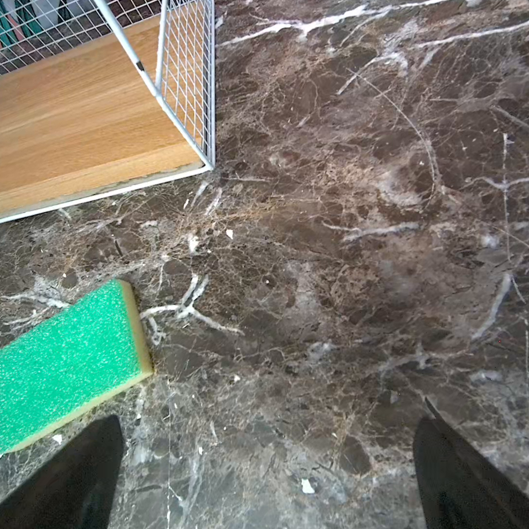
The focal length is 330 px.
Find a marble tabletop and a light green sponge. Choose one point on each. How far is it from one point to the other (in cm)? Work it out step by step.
Marble tabletop: at (458, 202), depth ≈ 20.9 cm
Light green sponge: at (65, 363), depth ≈ 23.0 cm
Gap across the image ≈ 28.3 cm
Depth gap = 23.0 - 20.9 = 2.1 cm
Straight-line distance = √(gap across the image² + depth gap²) = √(28.3² + 2.1²) = 28.4 cm
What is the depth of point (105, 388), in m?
0.216
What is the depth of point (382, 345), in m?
0.195
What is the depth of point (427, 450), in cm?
8.6
